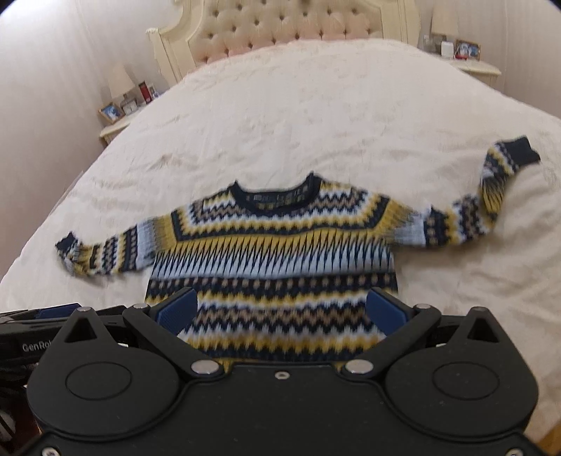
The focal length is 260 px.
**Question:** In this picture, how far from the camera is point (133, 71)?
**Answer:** 54.1 inches

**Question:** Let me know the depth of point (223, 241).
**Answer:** 16.2 inches

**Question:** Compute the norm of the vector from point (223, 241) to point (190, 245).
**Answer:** 2.4 inches

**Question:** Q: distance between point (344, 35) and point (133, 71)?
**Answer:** 58.0 inches

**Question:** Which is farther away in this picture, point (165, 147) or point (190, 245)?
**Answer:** Point (165, 147)

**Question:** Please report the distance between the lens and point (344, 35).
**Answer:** 47.3 inches

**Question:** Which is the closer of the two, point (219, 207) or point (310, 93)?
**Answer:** Point (219, 207)

